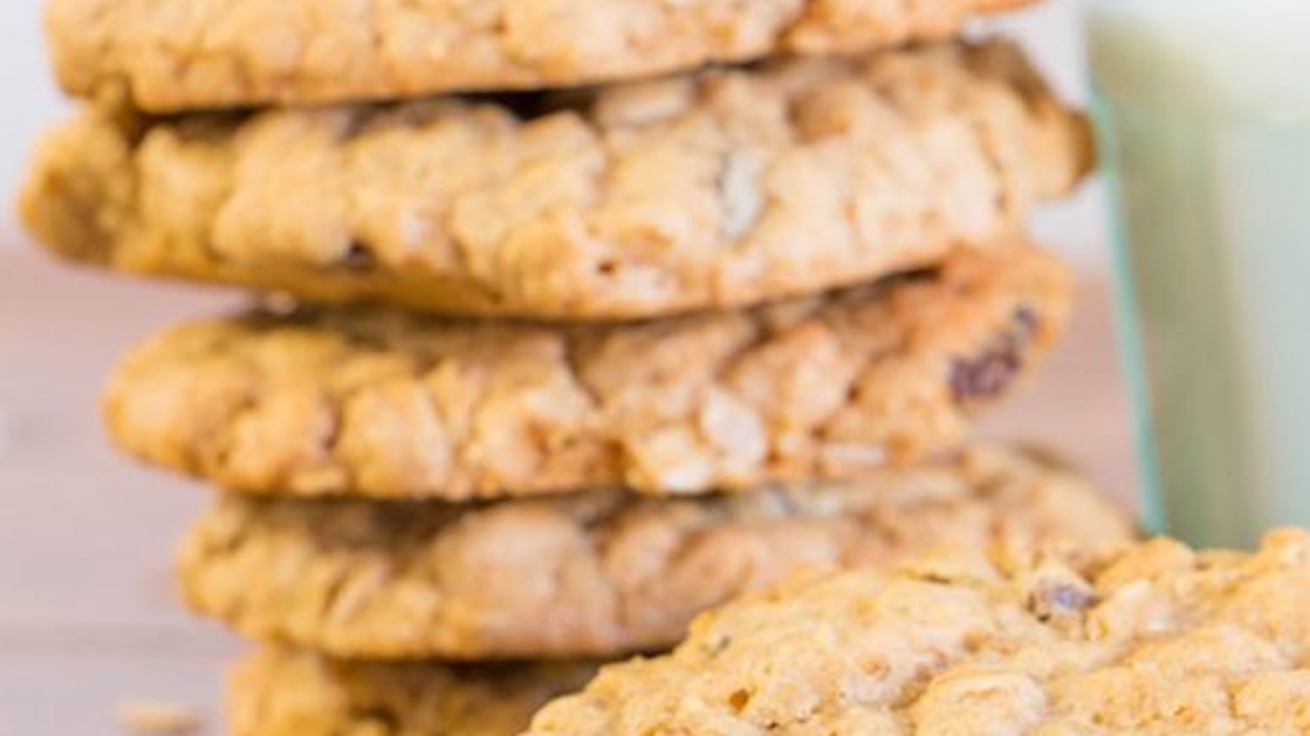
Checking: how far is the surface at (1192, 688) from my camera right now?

0.352 m.

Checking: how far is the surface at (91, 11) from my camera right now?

0.382 m.

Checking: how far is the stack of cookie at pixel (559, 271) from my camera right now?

0.363 m.

